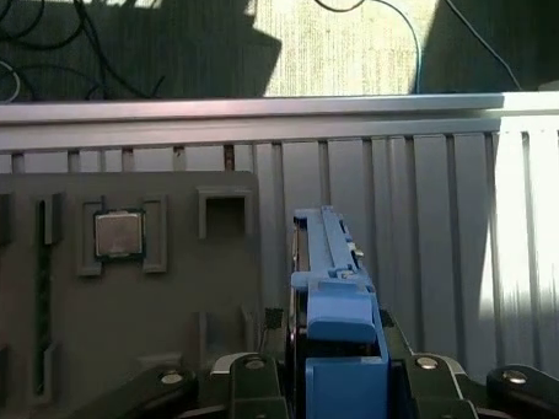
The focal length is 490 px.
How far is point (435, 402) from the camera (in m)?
0.096
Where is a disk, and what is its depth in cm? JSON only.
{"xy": [331, 288], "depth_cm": 13.5}
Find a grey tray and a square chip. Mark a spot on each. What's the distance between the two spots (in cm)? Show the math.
Grey tray: pixel (175, 333), depth ~ 37.4 cm
Square chip: pixel (117, 235), depth ~ 36.0 cm
Offset in the image plane ~ 8.8 cm
Depth offset = 37.4 - 36.0 = 1.4 cm
Total distance = sqrt(offset in the image plane**2 + depth offset**2) = sqrt(8.8**2 + 1.4**2) = 8.9 cm
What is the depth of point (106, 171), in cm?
37.8
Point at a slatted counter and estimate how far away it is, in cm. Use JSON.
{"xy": [549, 245], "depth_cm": 46.1}
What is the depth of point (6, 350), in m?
0.346
